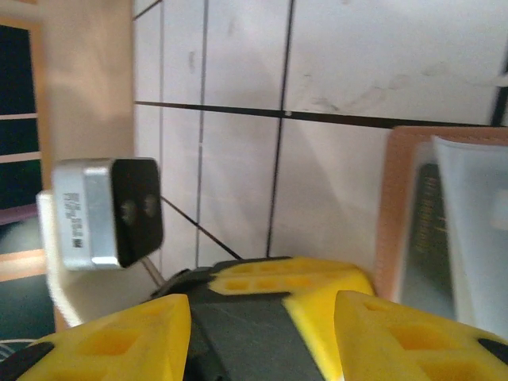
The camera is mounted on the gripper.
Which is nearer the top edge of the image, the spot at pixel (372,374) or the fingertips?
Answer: the fingertips
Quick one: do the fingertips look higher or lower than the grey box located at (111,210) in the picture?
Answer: lower
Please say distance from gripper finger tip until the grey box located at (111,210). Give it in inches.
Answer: 2.5 inches
